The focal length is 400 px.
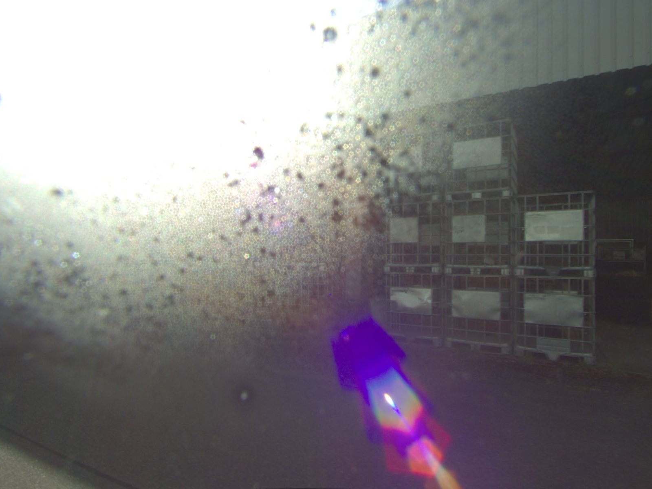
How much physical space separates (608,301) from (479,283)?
4.41 m

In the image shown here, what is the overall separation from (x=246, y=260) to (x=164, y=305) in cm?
280

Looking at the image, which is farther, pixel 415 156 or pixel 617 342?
pixel 617 342

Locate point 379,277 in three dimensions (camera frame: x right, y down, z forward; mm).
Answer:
(1188, 715, 9028)

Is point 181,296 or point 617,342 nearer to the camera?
point 617,342

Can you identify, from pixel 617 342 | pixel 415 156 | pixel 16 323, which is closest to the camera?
pixel 415 156

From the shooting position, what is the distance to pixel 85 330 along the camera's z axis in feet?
25.6

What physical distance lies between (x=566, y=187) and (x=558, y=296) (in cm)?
1185

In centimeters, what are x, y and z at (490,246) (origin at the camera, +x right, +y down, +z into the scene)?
(288, 3, 723)

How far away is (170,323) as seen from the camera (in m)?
8.73

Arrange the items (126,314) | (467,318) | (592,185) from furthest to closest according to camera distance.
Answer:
1. (592,185)
2. (126,314)
3. (467,318)

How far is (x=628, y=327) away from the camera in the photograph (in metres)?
9.25

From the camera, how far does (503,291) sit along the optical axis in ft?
23.7

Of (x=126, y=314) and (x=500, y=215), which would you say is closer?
(x=500, y=215)

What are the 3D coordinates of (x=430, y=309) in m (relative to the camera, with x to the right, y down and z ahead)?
(1.69, 1.02, 6.58)

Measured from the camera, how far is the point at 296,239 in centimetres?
884

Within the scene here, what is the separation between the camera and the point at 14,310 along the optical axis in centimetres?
1058

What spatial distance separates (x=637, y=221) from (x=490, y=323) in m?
14.0

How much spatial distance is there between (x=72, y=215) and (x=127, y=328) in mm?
24687

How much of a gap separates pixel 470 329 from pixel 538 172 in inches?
386

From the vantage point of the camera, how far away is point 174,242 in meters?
10.5

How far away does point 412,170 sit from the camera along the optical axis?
686cm

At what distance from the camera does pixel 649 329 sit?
904cm
